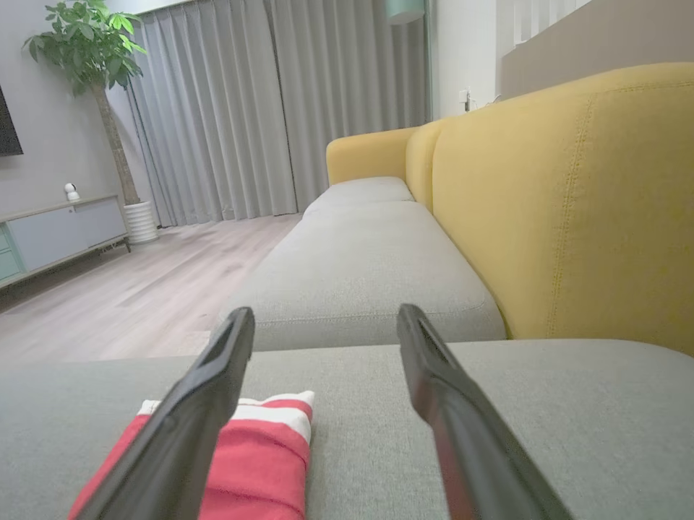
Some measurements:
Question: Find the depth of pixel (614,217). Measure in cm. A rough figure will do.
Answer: Approximately 48 centimeters

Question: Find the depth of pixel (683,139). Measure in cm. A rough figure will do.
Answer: Approximately 45 centimeters

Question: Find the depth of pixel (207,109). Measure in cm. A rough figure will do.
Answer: Approximately 364 centimeters

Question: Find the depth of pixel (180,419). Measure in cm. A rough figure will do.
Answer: Approximately 7 centimeters

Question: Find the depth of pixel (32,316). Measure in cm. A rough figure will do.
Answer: Approximately 173 centimeters

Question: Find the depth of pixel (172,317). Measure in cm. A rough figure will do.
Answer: Approximately 154 centimeters

